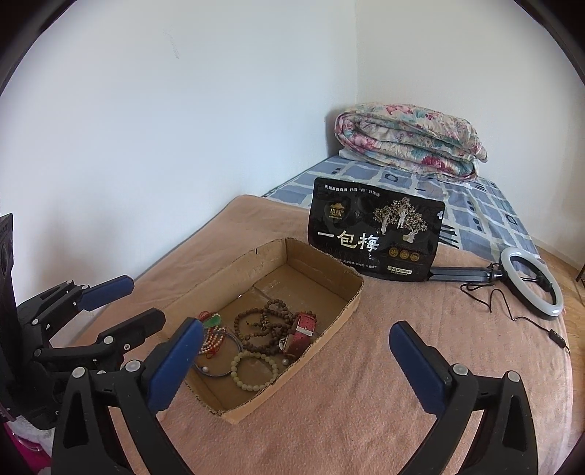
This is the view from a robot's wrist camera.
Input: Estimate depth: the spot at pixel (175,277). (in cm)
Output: Approx. 39.3cm.
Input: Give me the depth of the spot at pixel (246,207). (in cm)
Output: Approx. 57.8cm.
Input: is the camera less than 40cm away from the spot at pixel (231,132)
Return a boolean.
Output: False
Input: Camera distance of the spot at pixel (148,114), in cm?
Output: Approx. 30.8cm.
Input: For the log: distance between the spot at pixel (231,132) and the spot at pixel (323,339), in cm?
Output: Approx. 53.6cm.
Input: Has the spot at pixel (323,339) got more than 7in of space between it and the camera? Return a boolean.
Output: True
